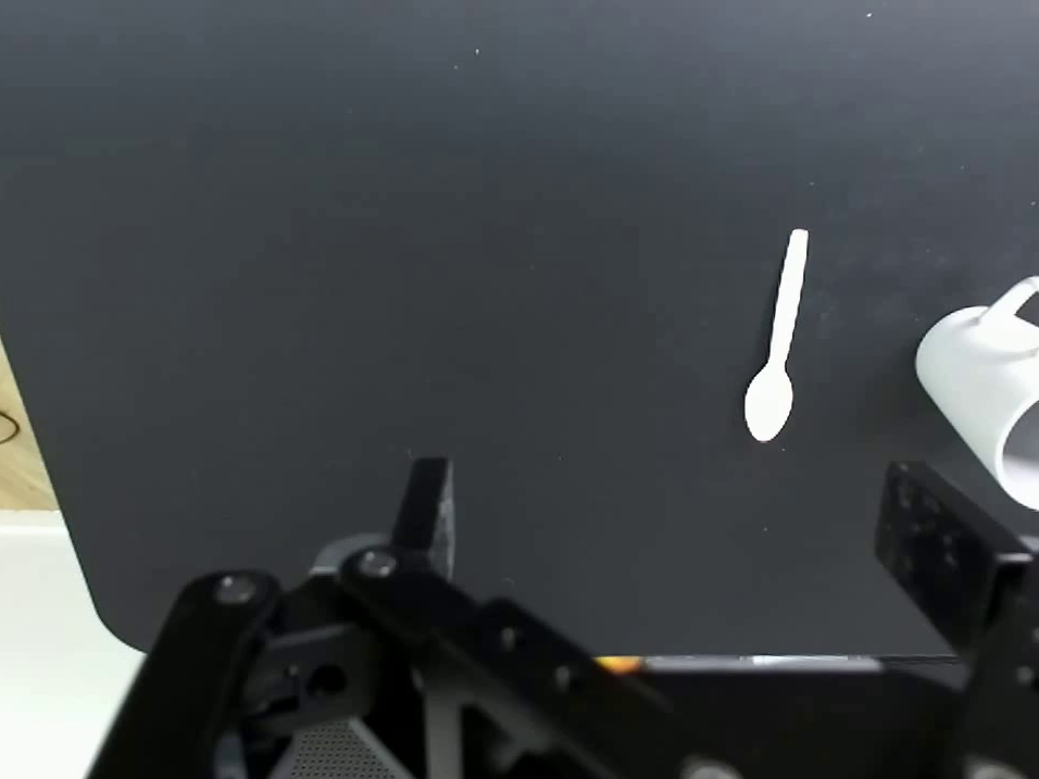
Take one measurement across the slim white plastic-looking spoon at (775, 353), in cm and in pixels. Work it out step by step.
Real size: about 15.0 cm
Endpoints: (761, 441), (796, 229)
Size in the image = sqrt((796 - 761)^2 + (441 - 229)^2) = 215 px
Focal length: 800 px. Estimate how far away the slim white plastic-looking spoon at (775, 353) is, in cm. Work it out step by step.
Distance = focal length * real size / size in the image = 800 * 15.0 / 215 = 55.8 cm
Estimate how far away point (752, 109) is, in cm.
48.0
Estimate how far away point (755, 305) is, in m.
0.532
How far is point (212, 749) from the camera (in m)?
0.081
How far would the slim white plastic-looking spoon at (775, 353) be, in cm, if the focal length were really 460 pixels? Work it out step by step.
Distance = focal length * real size / size in the image = 460 * 15.0 / 215 = 32.1 cm
